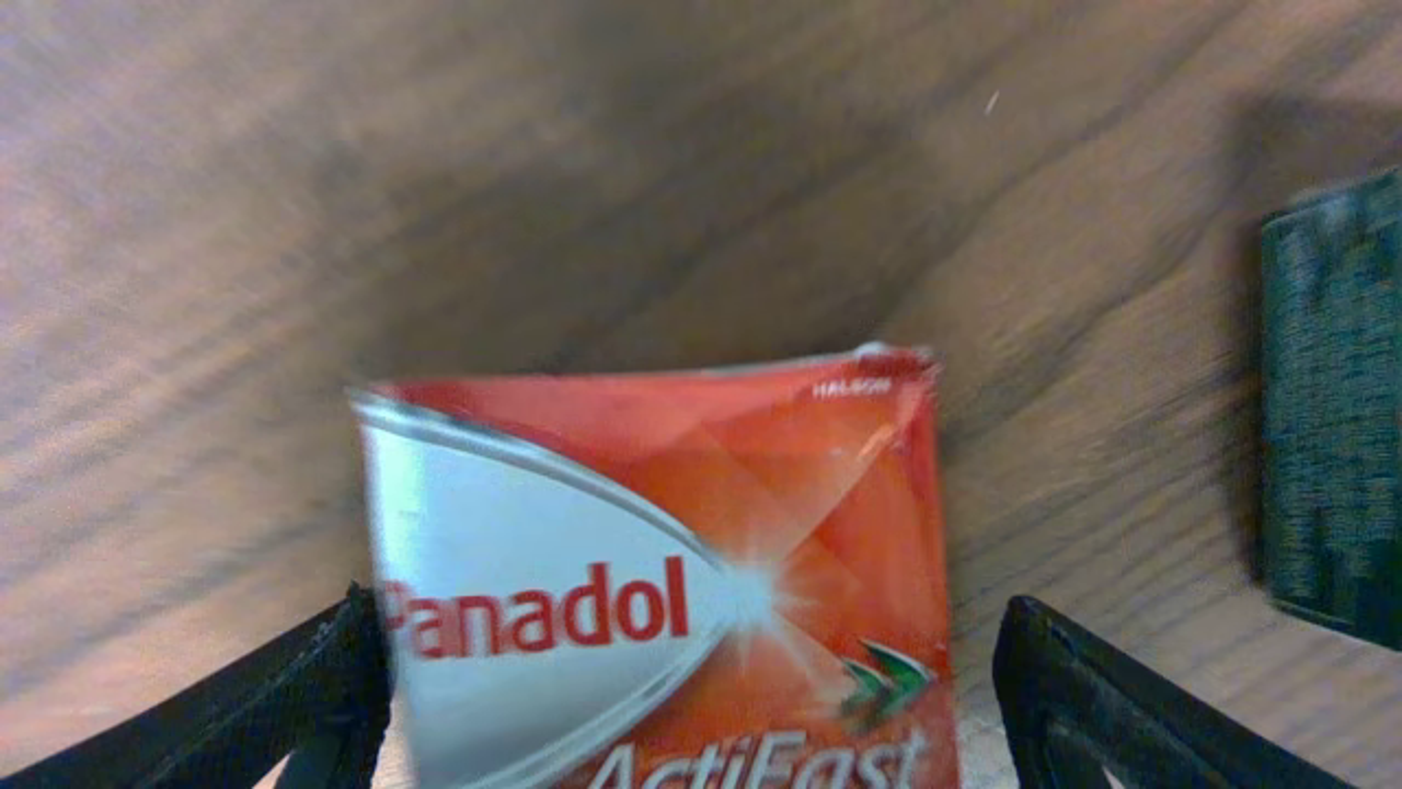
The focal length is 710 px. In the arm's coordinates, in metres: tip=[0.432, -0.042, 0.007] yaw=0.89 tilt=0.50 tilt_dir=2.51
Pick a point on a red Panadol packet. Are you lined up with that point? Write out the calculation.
Red Panadol packet: pixel (660, 535)
Spot straight below the gripper: (693, 652)
Gap right in the image: about -0.003 m
Gap up in the image: about 0.018 m
Image right, in the arm's axes = (cos(yaw), sin(yaw)) = (cos(0.89), sin(0.89)) = (0.629, 0.777)
Image up, in the arm's axes = (-sin(yaw), cos(yaw)) = (-0.777, 0.629)
Move = gap right * image right + gap up * image up = -0.003 * (0.629, 0.777) + 0.018 * (-0.777, 0.629) = (-0.016, 0.009) m
Goal = tip + move = (0.432, -0.042) + (-0.016, 0.009) = (0.416, -0.033) m
Length of the move = sqrt((-0.016)^2 + 0.009^2) = 0.018 m
Lined up (within 0.02 m)? 0.018 < 0.02, so yes
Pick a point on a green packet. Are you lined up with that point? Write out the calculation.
Green packet: pixel (1330, 242)
Spot straight below the gripper: (693, 652)
Gap right in the image: about 0.089 m
Gap up in the image: about 0.057 m
Image right, in the arm's axes = (cos(yaw), sin(yaw)) = (cos(0.89), sin(0.89)) = (0.629, 0.777)
Image up, in the arm's axes = (-sin(yaw), cos(yaw)) = (-0.777, 0.629)
Move = gap right * image right + gap up * image up = 0.089 * (0.629, 0.777) + 0.057 * (-0.777, 0.629) = (0.012, 0.105) m
Goal = tip + move = (0.432, -0.042) + (0.012, 0.105) = (0.444, 0.063) m
Length of the move = sqrt(0.012^2 + 0.105^2) = 0.106 m
Lined up (within 0.02 m)? 0.106 >= 0.02, so no
